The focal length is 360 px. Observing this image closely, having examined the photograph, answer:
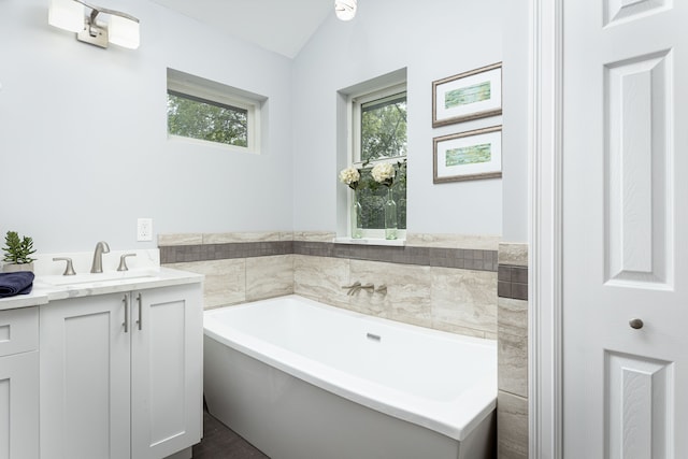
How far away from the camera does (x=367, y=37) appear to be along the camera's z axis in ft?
8.21

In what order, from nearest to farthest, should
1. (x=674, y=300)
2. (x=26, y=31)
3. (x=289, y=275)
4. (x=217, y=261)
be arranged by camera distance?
(x=674, y=300)
(x=26, y=31)
(x=217, y=261)
(x=289, y=275)

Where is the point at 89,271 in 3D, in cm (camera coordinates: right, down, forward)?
(-137, 23, 196)

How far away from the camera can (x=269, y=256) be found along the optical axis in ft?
9.44

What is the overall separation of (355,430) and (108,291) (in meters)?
1.13

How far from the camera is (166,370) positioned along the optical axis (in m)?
1.69

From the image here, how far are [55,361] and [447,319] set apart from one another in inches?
72.4

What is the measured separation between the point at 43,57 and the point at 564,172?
8.01 feet

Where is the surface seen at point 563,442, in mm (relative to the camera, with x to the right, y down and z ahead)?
(680, 658, 1126)

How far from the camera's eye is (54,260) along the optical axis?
185 cm

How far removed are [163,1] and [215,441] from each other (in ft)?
8.52

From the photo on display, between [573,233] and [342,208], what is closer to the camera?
[573,233]

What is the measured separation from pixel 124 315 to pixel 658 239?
191 cm

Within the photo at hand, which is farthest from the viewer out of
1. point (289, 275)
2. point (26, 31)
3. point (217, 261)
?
point (289, 275)

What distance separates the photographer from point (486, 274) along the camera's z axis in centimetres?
195

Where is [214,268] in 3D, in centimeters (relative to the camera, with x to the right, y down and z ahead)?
(-90, 27, 253)

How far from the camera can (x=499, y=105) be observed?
6.20ft

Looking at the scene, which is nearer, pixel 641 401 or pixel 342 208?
pixel 641 401

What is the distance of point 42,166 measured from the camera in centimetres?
186

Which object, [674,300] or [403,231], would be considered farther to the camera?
[403,231]

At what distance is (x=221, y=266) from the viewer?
257 centimetres

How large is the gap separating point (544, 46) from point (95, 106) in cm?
220

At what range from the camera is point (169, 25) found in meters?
2.29
